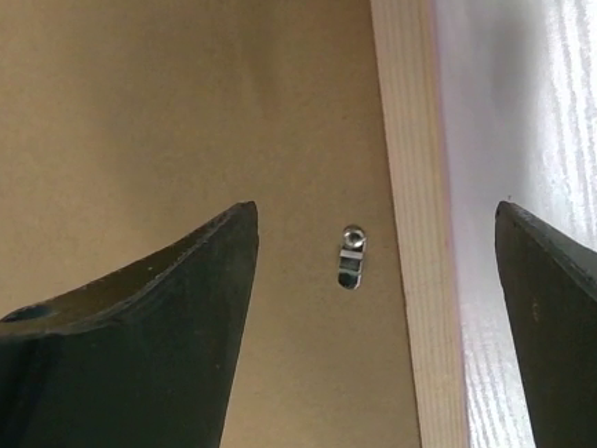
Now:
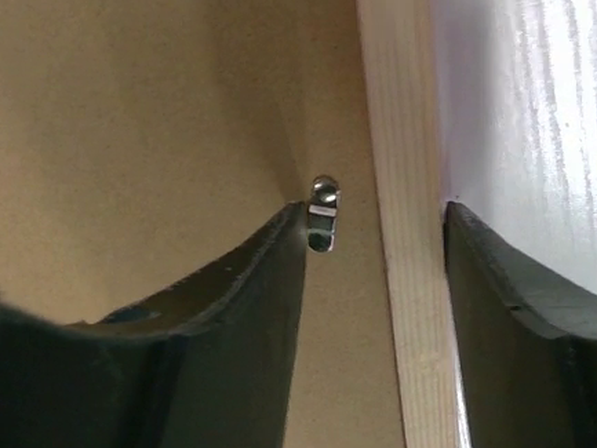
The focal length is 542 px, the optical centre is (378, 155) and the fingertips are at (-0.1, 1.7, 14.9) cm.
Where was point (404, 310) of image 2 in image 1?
[420, 339]
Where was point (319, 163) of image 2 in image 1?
[347, 215]
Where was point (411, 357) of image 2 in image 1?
[426, 379]
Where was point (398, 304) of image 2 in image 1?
[415, 333]
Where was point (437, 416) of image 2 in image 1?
[450, 431]
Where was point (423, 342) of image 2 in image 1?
[436, 366]
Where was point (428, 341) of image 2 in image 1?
[440, 365]
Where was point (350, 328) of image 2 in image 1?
[375, 354]
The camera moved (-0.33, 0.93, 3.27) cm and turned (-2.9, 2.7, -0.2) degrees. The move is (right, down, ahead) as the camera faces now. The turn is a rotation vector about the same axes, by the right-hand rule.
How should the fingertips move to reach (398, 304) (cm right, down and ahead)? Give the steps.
Match in image 1: (415, 333)
Lens distortion: small, but the point shifts too little to triangulate reliably
Estimated depth ≈ 15.2 cm
Right of the camera = (x - centre x) * depth / focal length = (398 - 378) * 15.2 / 542 = 0.6 cm
Down from the camera = (y - centre y) * depth / focal length = (304 - 155) * 15.2 / 542 = 4.2 cm
Offset = (right, down, depth) - fingertips = (0.6, 4.2, 15.2) - (-0.1, 1.7, 14.9) = (0.7, 2.5, 0.3) cm
Between the fingers? maybe
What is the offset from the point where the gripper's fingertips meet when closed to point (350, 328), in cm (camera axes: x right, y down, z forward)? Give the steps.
Match in image 1: (375, 354)
Lens distortion: small
Without the rotation = (375, 354) rotated by (2.9, -2.7, 0.2) degrees = (349, 324)
Parallax in y = 324 - 328 = -4 px, too small to triangulate
Estimated depth ≈ 17.3 cm
Right of the camera = (x - centre x) * depth / focal length = (350 - 378) * 17.3 / 542 = -0.9 cm
Down from the camera = (y - centre y) * depth / focal length = (328 - 155) * 17.3 / 542 = 5.5 cm
Offset = (right, down, depth) - fingertips = (-0.9, 5.5, 17.3) - (-0.1, 1.7, 14.9) = (-0.8, 3.8, 2.4) cm
Between the fingers? no
